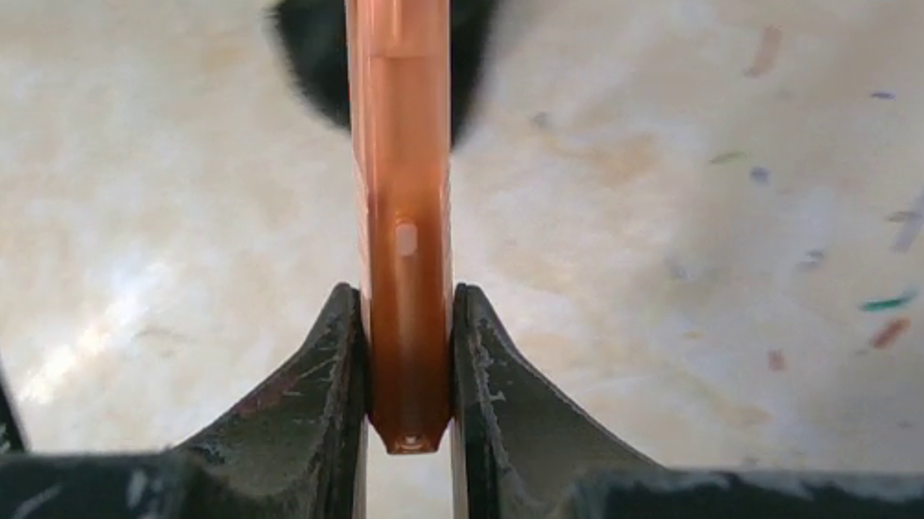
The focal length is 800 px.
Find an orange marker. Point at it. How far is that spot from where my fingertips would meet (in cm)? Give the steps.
Where the fingertips would meet: at (419, 305), depth ≈ 14.9 cm
Orange marker: at (400, 116), depth ≈ 10.4 cm
Forward = object depth − fingertip depth = 10.4 − 14.9 = -4.5 cm
Right of the fingertips ≈ -0.1 cm
Down from the fingertips ≈ -3.1 cm
Straight-line distance = √(forward² + right² + down²) = √((-4.5)² + (-0.1)² + (-3.1)²) = 5.5 cm
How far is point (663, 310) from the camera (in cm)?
22.3
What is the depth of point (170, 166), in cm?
31.2
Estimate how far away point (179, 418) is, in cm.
30.2
